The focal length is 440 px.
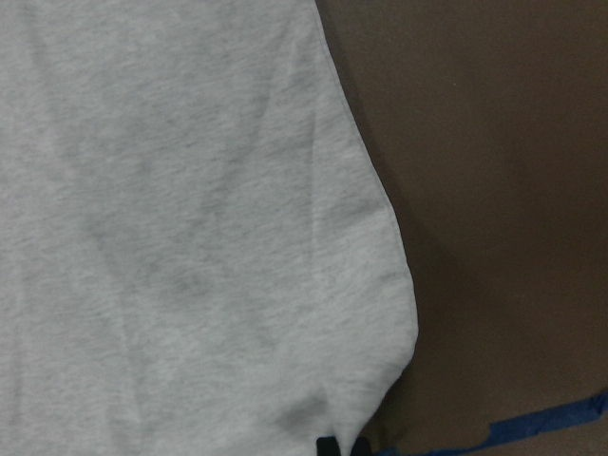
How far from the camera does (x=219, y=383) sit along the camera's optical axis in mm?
210

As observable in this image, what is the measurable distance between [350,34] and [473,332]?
0.497ft

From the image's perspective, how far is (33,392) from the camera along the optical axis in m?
0.222

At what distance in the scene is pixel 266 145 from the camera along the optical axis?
0.213m

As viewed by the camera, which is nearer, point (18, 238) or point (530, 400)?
point (530, 400)

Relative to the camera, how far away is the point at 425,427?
0.201 meters

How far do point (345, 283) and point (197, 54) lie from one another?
134 mm

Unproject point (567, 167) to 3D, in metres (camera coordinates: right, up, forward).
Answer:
(0.118, 0.027, 0.198)

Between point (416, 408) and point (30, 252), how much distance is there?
0.206 m

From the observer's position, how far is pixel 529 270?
0.198m

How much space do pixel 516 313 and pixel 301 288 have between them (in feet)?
0.321

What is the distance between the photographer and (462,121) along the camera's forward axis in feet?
0.670

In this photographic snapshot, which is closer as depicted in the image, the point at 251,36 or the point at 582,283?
the point at 582,283

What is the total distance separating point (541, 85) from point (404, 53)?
6.4 cm

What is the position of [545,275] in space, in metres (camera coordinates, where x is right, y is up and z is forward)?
(0.108, -0.022, 0.197)

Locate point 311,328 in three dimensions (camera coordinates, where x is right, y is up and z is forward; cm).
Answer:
(0.3, -4.8, 20.5)

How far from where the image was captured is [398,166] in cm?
20.7

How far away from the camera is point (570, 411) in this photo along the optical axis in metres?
0.194

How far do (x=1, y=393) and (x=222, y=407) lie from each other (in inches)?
4.63

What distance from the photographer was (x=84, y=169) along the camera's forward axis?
22.4cm

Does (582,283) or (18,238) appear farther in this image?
(18,238)
